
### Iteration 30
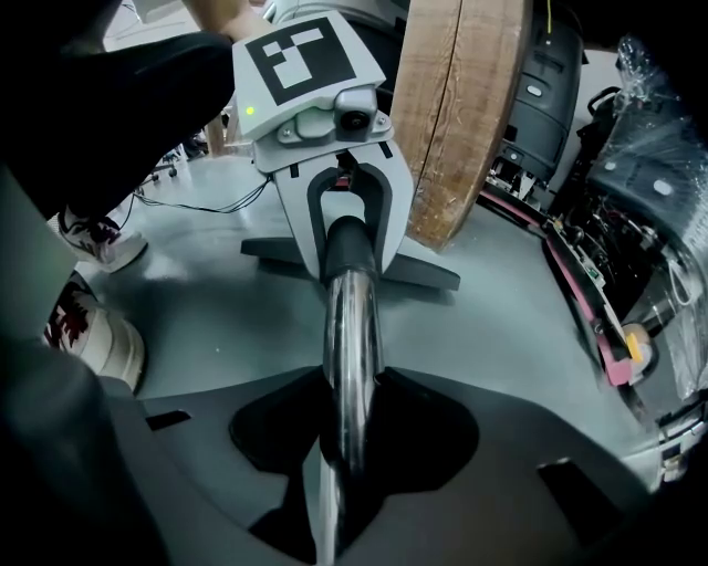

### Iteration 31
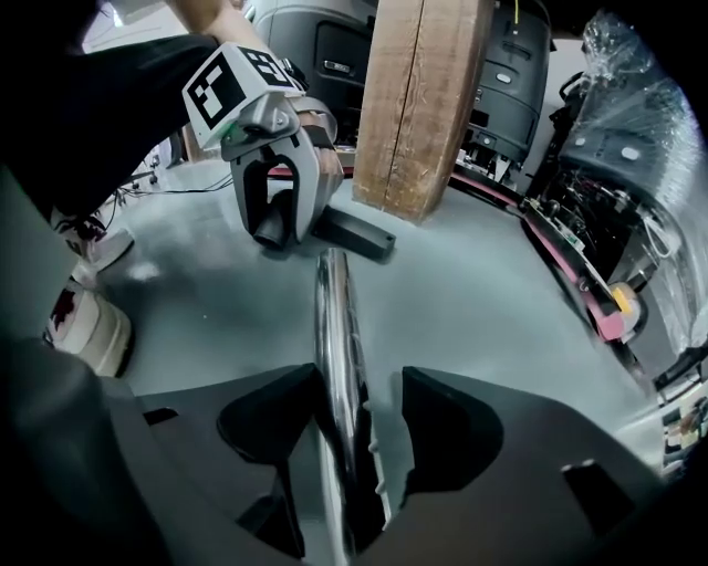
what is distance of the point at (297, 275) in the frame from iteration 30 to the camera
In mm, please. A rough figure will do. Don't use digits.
two hundred eleven millimetres

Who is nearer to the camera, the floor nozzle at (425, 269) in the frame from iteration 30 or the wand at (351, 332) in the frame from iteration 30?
the wand

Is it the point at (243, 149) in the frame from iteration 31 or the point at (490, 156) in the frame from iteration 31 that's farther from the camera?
the point at (490, 156) in the frame from iteration 31

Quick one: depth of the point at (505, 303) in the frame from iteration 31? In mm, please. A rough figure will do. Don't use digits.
one hundred ninety-five millimetres

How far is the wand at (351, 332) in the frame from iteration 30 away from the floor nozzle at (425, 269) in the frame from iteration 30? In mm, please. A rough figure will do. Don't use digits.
one hundred twenty-four millimetres

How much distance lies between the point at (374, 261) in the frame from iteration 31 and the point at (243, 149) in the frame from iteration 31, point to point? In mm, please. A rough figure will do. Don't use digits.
two hundred millimetres

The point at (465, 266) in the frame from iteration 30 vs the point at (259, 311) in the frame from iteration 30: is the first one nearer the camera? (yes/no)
no

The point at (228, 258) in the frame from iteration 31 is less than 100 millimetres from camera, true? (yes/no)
no

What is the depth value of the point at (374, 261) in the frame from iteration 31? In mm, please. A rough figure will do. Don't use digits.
two hundred fifteen millimetres

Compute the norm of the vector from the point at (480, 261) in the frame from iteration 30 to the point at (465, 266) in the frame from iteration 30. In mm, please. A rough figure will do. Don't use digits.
sixty-one millimetres

